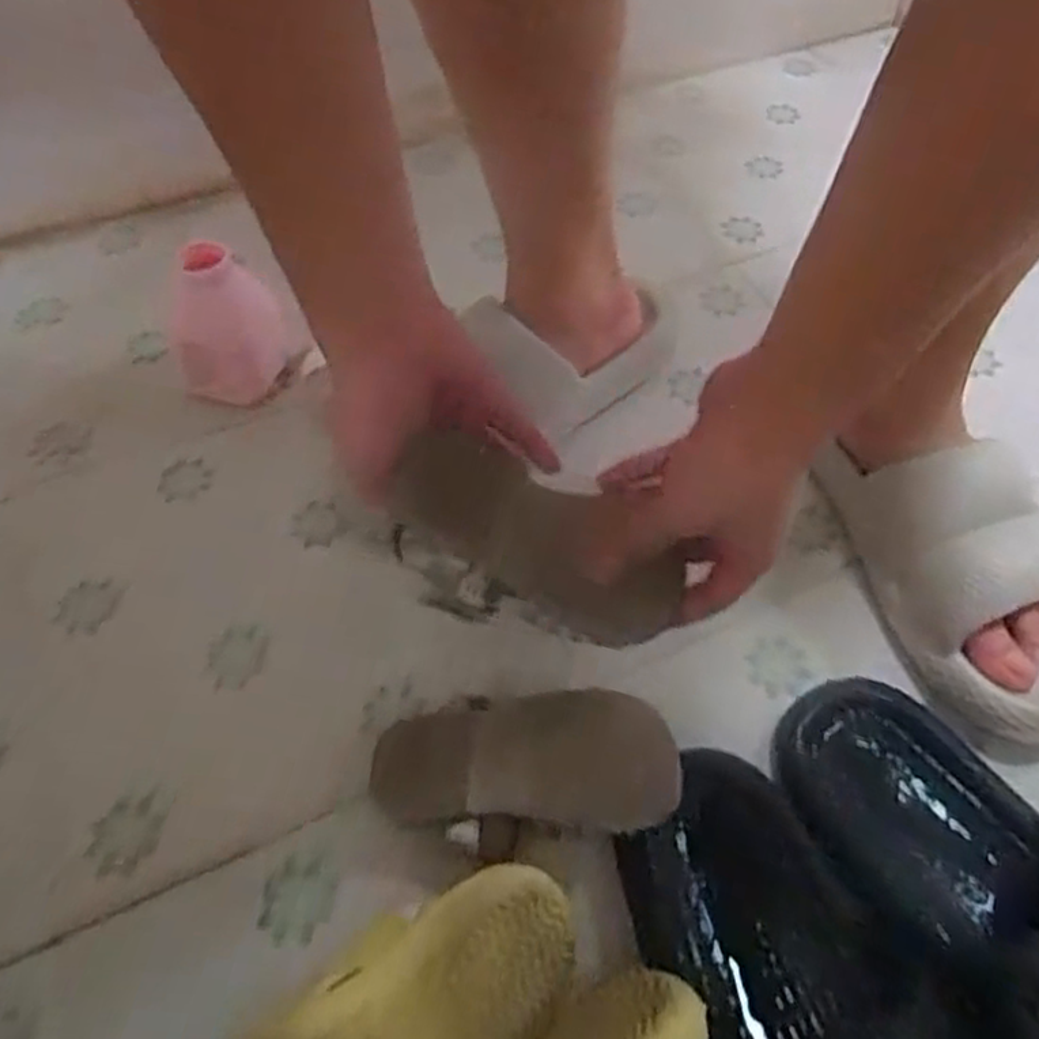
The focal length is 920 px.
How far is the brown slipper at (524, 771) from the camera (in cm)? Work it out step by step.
Edge pixels: (371, 762), (680, 762)
Real size across the line of sight ≈ 16.4 cm
Size in the image = 680 - 371 = 309 px
Depth = focal length · real size / size in the image = 920 · 16.4 / 309 = 48.8 cm
